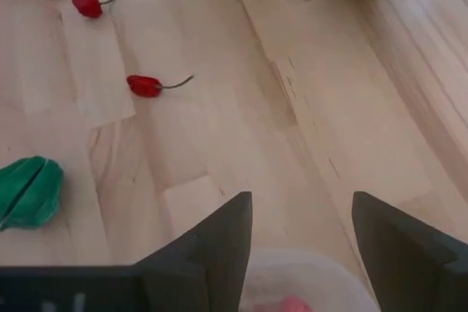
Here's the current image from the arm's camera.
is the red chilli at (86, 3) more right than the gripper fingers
No
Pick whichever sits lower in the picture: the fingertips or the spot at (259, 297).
The spot at (259, 297)
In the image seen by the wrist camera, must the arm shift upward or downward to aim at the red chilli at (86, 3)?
Up
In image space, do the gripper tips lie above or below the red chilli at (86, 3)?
Below
